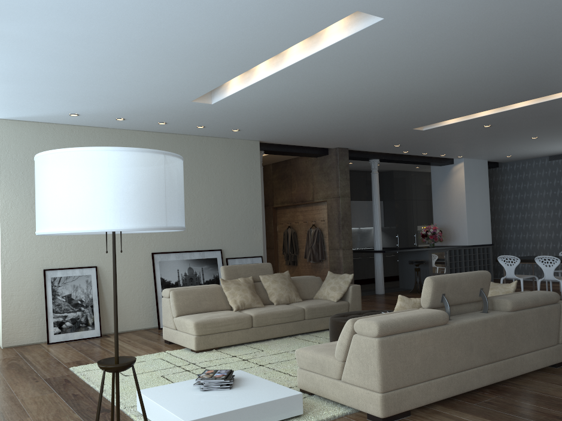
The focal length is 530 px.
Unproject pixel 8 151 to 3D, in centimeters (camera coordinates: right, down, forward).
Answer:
(-360, -78, 707)

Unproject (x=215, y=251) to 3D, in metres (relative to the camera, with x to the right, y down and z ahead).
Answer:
(-1.06, 0.67, 8.66)

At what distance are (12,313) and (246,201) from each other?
389 cm

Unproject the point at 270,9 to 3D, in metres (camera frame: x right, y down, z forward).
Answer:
(-0.07, -1.49, 3.95)

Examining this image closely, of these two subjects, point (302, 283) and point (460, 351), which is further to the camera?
point (302, 283)

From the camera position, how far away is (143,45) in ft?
15.1

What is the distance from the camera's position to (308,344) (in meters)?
6.23

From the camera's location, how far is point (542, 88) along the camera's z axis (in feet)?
21.2

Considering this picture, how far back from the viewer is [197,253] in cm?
847

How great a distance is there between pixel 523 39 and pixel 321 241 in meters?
6.54

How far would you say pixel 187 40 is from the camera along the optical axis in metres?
4.53

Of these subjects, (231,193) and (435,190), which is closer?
(231,193)

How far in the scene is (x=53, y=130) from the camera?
292 inches

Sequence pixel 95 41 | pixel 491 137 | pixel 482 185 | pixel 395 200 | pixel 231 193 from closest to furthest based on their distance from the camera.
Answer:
pixel 95 41 < pixel 231 193 < pixel 491 137 < pixel 482 185 < pixel 395 200

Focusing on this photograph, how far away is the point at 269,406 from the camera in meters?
3.62

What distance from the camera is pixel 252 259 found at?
29.6ft

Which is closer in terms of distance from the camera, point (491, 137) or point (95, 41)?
point (95, 41)

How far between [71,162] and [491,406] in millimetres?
3345

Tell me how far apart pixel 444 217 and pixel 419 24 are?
9199mm

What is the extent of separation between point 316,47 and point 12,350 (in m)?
5.30

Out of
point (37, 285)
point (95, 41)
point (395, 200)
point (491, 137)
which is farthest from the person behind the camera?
point (395, 200)

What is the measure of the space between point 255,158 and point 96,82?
394 cm

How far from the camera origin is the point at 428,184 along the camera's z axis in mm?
15091
